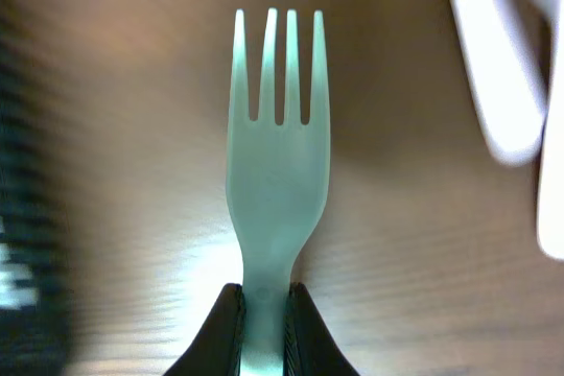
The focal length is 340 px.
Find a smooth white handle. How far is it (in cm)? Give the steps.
Location: (501, 67)
Opposite edges: (471, 86), (538, 69)
Apparent size = sqrt((538 - 471)^2 + (86 - 69)^2) = 69 px
Physical size ≈ 2.8 cm
Distance from the camera = focal length * physical size / apparent size = 340 * 2.8 / 69 = 13.8 cm
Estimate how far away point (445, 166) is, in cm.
15.4
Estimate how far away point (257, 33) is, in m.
0.156
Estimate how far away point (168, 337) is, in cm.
18.5
